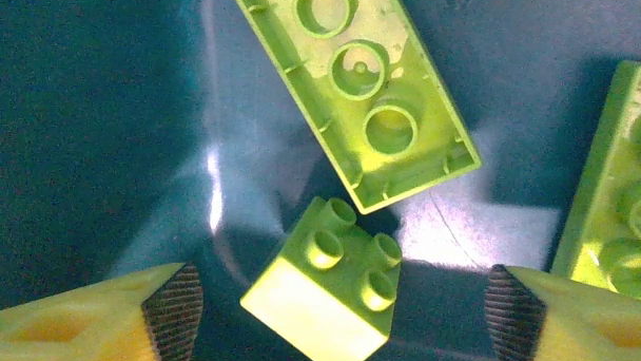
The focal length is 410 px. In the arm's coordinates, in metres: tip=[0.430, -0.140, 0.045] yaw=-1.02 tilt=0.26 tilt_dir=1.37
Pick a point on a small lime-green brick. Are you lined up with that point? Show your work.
Small lime-green brick: at (328, 300)
Where the gripper would land: (342, 286)
Error right in the image ≈ -0.003 m
Error up in the image ≈ -0.002 m
Image right, in the arm's axes = (cos(yaw), sin(yaw)) = (cos(-1.02), sin(-1.02)) = (0.523, -0.852)
Image up, in the arm's axes = (-sin(yaw), cos(yaw)) = (0.852, 0.523)
Move = error right × image right + error up × image up = -0.003 × (0.523, -0.852) + (-0.002) × (0.852, 0.523) = (-0.003, 0.002) m
New position = tip + move = (0.430, -0.140) + (-0.003, 0.002) = (0.427, -0.138) m
Length of the move = √((-0.003)² + 0.002²) = 0.004 m
Lined up (within 0.02 m)? 0.004 < 0.02, so yes
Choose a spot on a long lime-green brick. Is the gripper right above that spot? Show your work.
Long lime-green brick: at (353, 57)
Where the gripper would land: (342, 286)
Error right in the image ≈ -0.002 m
Error up in the image ≈ 0.049 m
Image right, in the arm's axes = (cos(yaw), sin(yaw)) = (cos(-1.02), sin(-1.02)) = (0.523, -0.852)
Image up, in the arm's axes = (-sin(yaw), cos(yaw)) = (0.852, 0.523)
Move = error right × image right + error up × image up = -0.002 × (0.523, -0.852) + 0.049 × (0.852, 0.523) = (0.041, 0.027) m
New position = tip + move = (0.430, -0.140) + (0.041, 0.027) = (0.471, -0.113) m
Length of the move = √(0.041² + 0.027²) = 0.049 m
Lined up (within 0.02 m)? 0.049 ≥ 0.02, so no
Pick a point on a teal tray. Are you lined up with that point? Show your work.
Teal tray: at (107, 41)
Where the gripper would land: (342, 286)
Error right in the image ≈ -0.054 m
Error up in the image ≈ 0.054 m
Image right, in the arm's axes = (cos(yaw), sin(yaw)) = (cos(-1.02), sin(-1.02)) = (0.523, -0.852)
Image up, in the arm's axes = (-sin(yaw), cos(yaw)) = (0.852, 0.523)
Move = error right × image right + error up × image up = -0.054 × (0.523, -0.852) + 0.054 × (0.852, 0.523) = (0.018, 0.074) m
New position = tip + move = (0.430, -0.140) + (0.018, 0.074) = (0.448, -0.066) m
Length of the move = √(0.018² + 0.074²) = 0.076 m
Lined up (within 0.02 m)? 0.076 ≥ 0.02, so no
